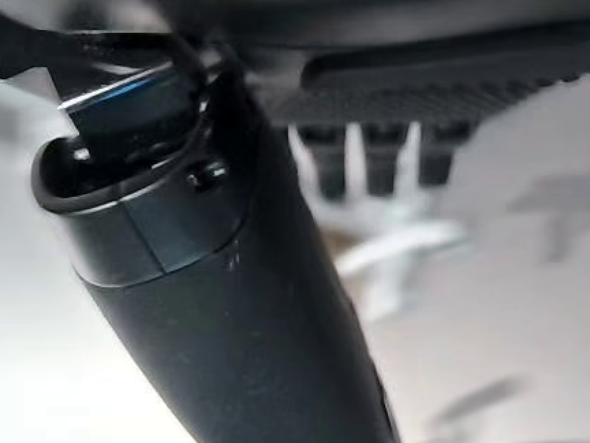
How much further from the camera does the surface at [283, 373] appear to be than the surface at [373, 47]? The surface at [283, 373] is farther by 21 millimetres.
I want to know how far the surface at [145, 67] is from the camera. Depth: 53 millimetres.
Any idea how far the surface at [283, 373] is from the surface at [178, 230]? About 36 millimetres.
